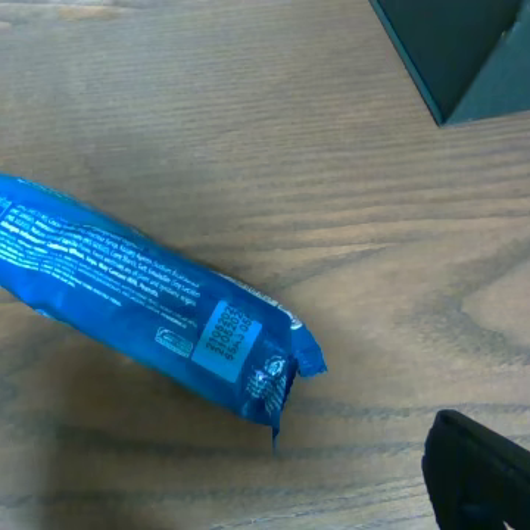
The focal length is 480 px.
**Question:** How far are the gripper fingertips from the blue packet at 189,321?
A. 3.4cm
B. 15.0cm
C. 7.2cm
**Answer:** C. 7.2cm

